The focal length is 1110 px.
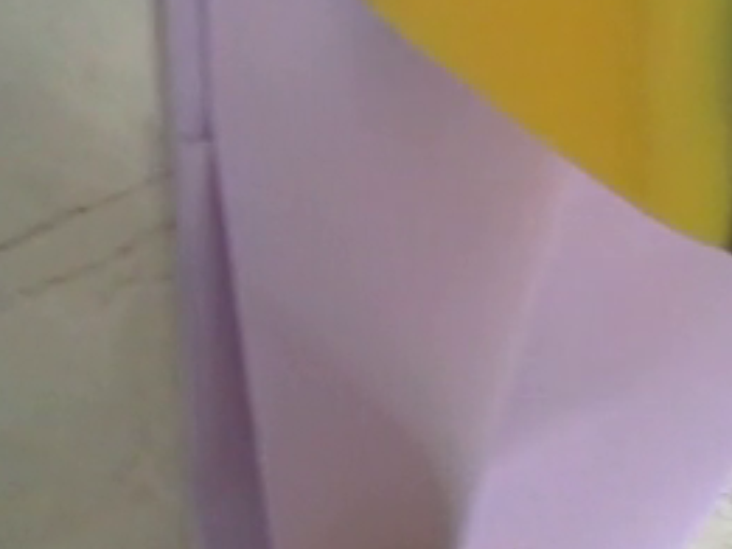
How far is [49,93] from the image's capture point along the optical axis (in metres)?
0.08

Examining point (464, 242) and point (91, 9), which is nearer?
point (91, 9)

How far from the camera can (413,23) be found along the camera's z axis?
80 mm

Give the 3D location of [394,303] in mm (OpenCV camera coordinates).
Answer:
(3, 3, 103)

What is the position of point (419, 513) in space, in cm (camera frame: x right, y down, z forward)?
(0.6, 2.4, 11.2)

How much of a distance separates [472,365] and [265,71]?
0.122 ft

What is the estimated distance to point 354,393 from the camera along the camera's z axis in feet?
0.34

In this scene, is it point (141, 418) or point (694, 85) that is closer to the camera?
point (694, 85)

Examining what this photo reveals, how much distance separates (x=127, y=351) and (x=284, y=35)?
28 millimetres

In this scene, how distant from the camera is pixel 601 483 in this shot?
0.12m

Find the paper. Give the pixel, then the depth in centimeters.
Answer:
(396, 343), 10.4 centimeters

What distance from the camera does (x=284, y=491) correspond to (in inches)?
4.09

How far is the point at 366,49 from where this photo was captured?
9.3cm

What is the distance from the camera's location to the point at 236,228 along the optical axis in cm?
9.3

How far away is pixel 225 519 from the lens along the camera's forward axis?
0.335ft

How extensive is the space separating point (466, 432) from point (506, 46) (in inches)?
2.00
